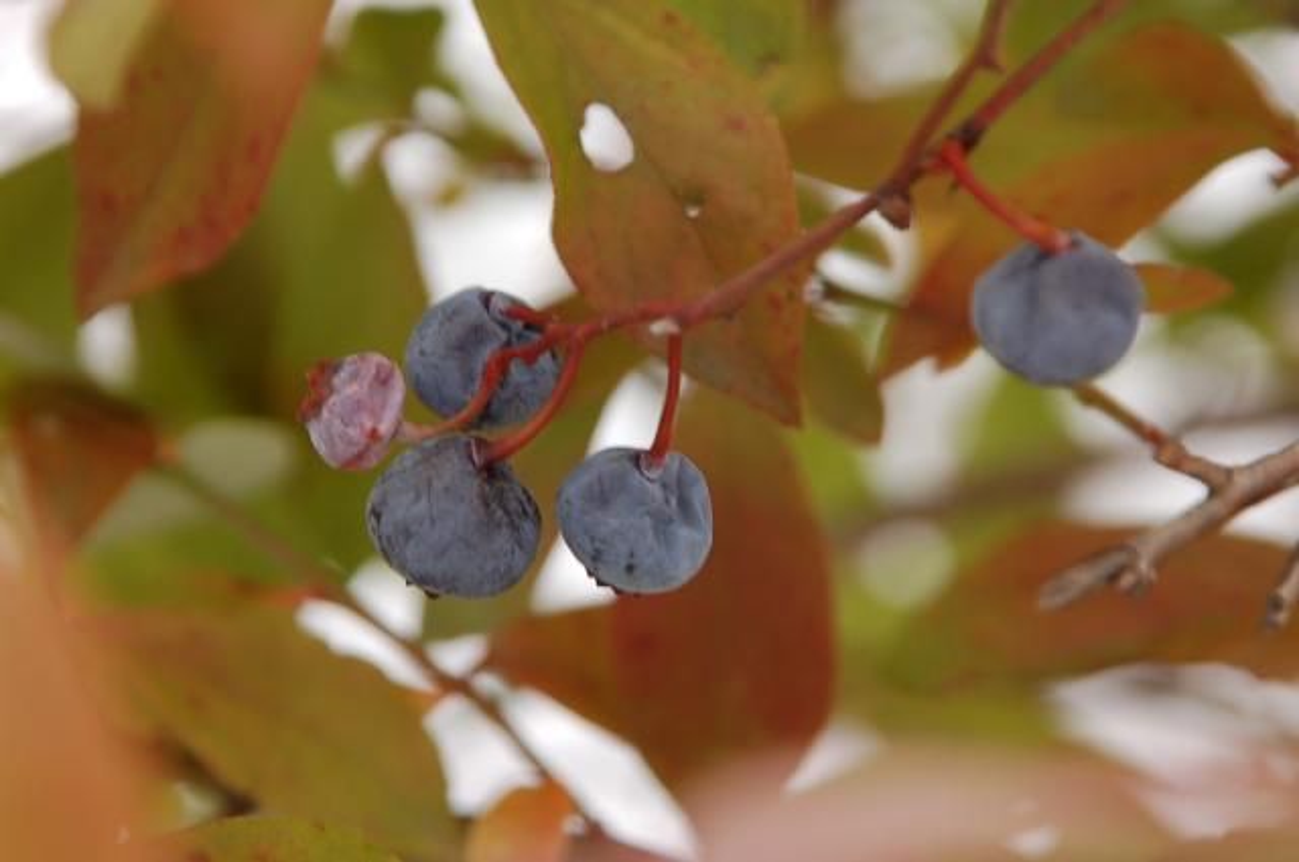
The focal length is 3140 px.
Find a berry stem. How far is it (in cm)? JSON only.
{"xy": [1001, 205], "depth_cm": 18.2}
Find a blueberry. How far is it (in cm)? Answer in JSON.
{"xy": [1058, 311], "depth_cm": 18.6}
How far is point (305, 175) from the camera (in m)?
0.258
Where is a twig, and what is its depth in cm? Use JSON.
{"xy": [1155, 439], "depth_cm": 19.7}
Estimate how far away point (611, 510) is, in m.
0.181
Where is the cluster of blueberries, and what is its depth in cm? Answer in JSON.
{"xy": [632, 489], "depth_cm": 18.1}
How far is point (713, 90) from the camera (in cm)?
18.4
